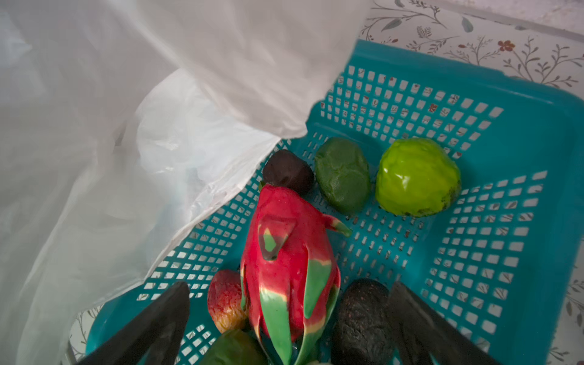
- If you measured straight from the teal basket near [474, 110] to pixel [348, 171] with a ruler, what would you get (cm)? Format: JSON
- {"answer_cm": 11.4}
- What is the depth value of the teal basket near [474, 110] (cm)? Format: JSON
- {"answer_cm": 17.5}
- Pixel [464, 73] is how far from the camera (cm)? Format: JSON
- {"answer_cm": 16.3}
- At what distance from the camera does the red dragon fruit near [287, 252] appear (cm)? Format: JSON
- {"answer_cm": 16.0}
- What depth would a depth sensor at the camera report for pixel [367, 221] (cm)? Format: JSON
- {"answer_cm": 24.0}
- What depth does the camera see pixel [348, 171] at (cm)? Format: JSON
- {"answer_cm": 20.4}
